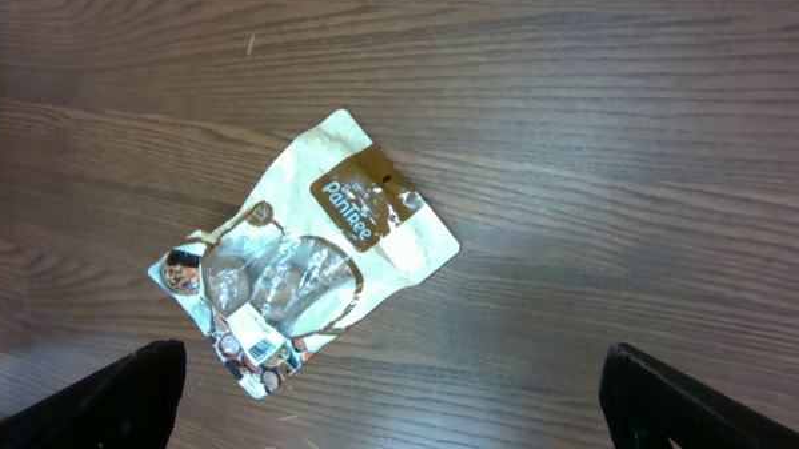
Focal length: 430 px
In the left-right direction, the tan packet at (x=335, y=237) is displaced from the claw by 45 mm to the left.
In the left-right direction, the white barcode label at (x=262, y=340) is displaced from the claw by 110 mm to the left.
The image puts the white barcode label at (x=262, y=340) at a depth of 367 mm.
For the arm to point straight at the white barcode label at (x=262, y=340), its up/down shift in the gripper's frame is 185 mm down.
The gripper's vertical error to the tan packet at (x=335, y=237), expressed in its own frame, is 94 mm down.
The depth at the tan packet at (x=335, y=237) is 345 mm.
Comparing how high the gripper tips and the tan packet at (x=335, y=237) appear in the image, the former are lower.
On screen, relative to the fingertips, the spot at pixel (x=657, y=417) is lower.
